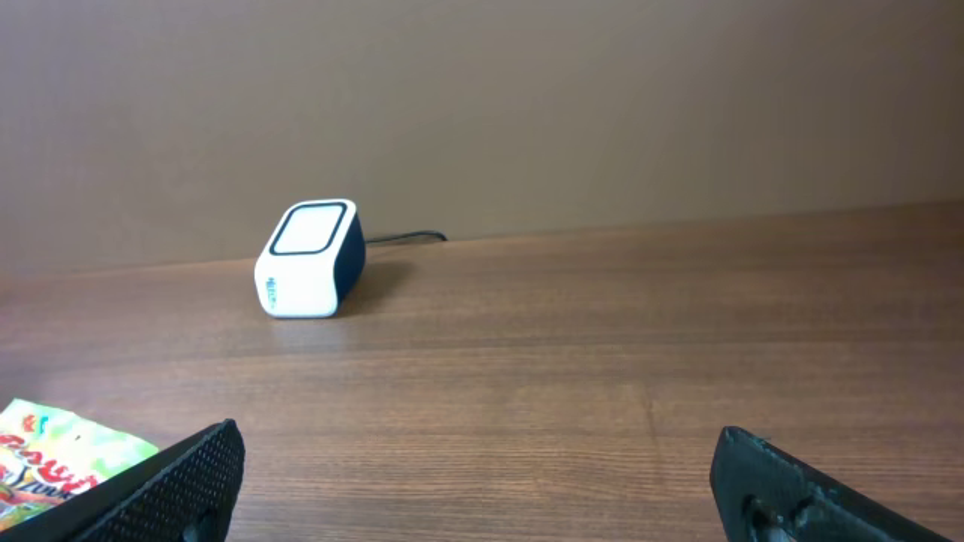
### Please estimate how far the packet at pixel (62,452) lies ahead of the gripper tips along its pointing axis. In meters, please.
That'd be 0.173m.

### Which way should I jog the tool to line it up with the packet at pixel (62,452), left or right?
The answer is left.

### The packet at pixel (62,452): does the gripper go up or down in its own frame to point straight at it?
It's down in the gripper's frame.

